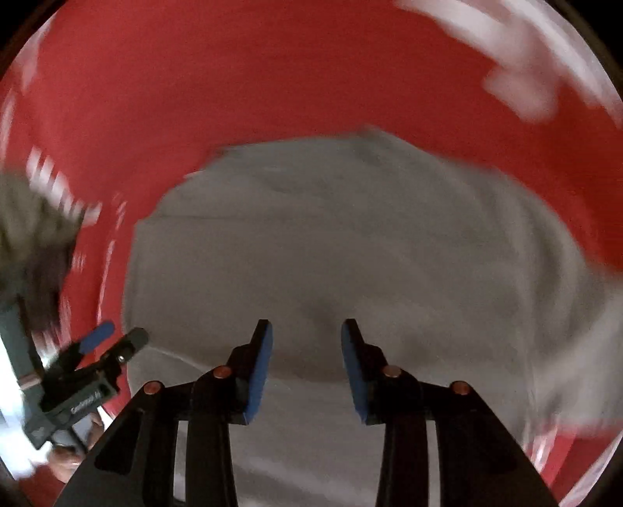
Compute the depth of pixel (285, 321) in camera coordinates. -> 0.170 metres.
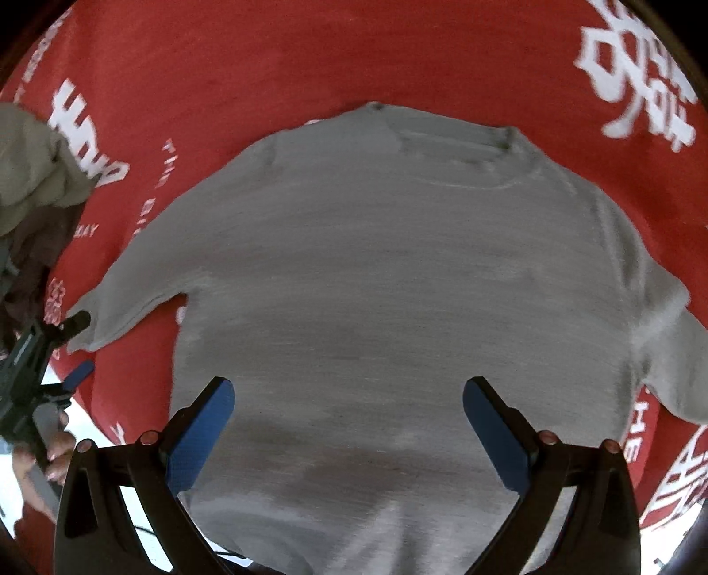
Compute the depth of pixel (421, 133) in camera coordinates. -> 0.213 metres.
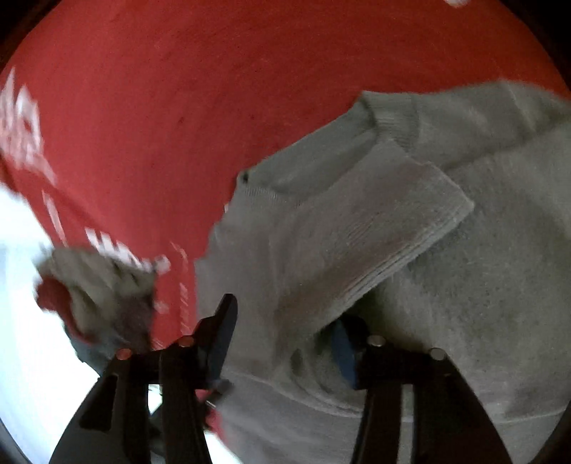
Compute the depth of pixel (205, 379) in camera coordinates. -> 0.063 metres.
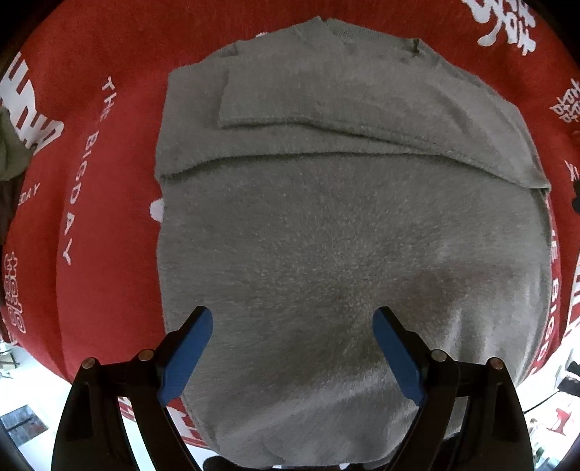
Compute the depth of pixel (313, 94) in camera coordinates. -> 0.184 metres.
